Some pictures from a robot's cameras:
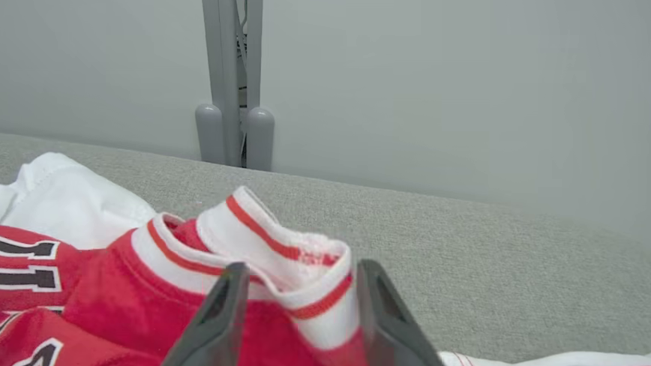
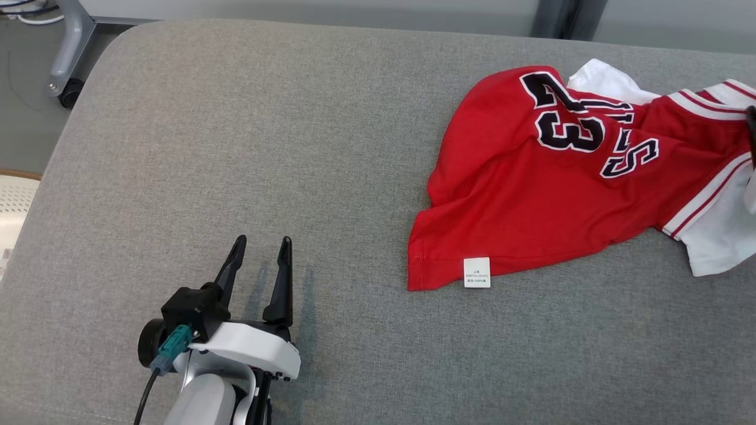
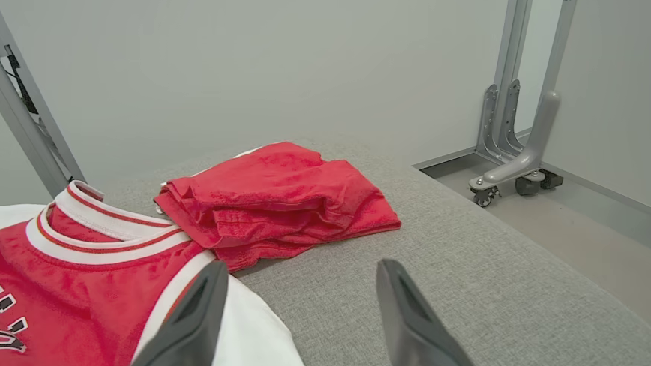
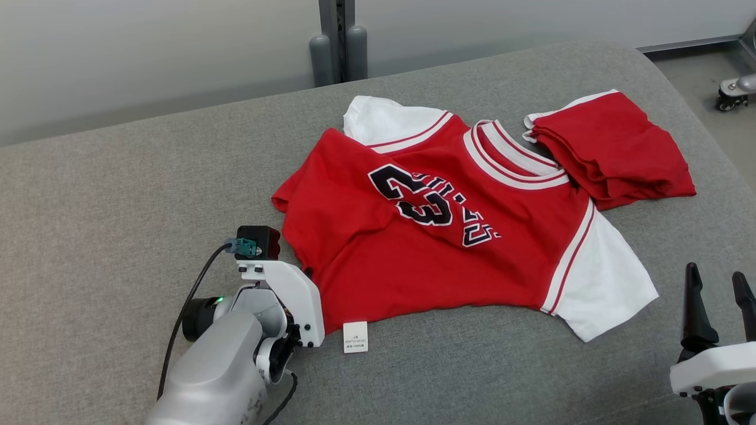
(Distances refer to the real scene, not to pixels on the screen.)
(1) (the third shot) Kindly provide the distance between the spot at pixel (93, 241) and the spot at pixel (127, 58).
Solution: Approximately 45.1 cm
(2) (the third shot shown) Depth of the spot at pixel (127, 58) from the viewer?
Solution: Approximately 59.7 cm
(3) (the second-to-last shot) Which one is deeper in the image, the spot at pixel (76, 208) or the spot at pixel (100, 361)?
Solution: The spot at pixel (76, 208)
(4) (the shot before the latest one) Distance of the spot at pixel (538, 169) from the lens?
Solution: Approximately 93.5 cm
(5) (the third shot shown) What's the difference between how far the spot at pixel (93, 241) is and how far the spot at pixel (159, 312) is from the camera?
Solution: Approximately 5.6 cm
